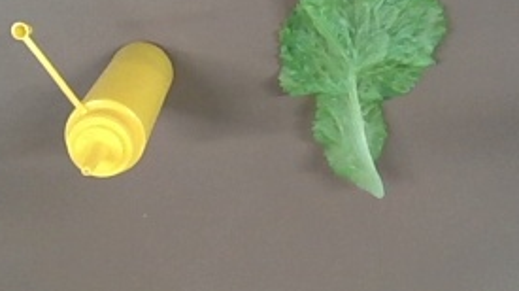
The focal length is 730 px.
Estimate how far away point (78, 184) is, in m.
0.593
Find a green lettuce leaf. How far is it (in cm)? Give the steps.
Location: (359, 36)
Opposite edges: (279, 39), (410, 89)
Size in pixels = sqrt((410 - 279)**2 + (89 - 39)**2) = 140 px
True size ~ 10.5 cm
Distance from the camera = focal length * true size / size in pixels = 730 * 10.5 / 140 = 54.8 cm
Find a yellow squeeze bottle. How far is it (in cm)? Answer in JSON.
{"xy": [108, 127], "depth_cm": 41.2}
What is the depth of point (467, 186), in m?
0.578
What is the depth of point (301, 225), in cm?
59.6
